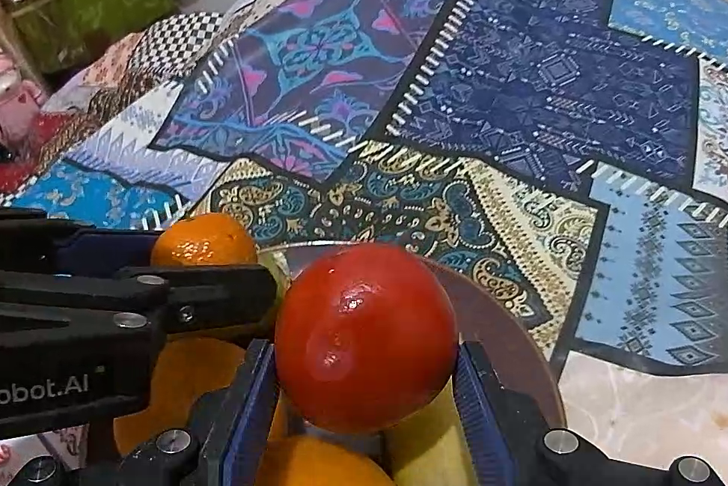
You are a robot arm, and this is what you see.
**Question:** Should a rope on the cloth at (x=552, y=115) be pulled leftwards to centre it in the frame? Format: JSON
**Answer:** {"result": "yes"}

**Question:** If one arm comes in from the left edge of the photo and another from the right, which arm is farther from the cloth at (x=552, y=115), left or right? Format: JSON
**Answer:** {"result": "left"}

